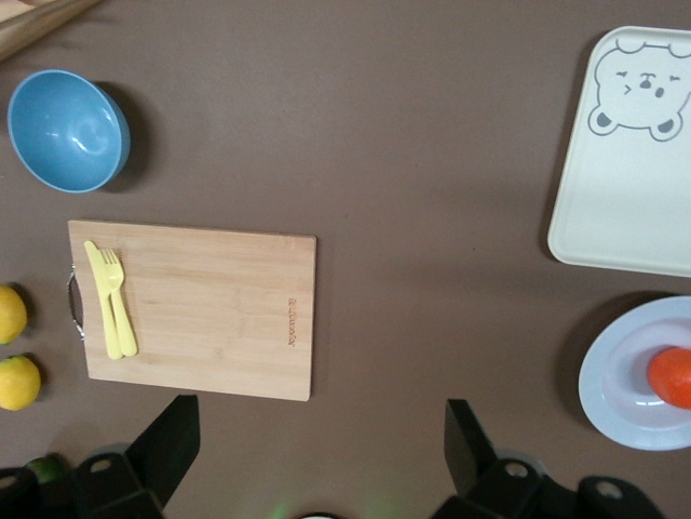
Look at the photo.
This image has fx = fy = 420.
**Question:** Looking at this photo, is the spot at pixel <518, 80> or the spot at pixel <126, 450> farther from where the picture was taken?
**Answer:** The spot at pixel <518, 80>

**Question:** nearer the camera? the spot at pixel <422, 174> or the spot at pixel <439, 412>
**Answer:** The spot at pixel <422, 174>

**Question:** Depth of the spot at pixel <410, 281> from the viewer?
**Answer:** 54.8cm

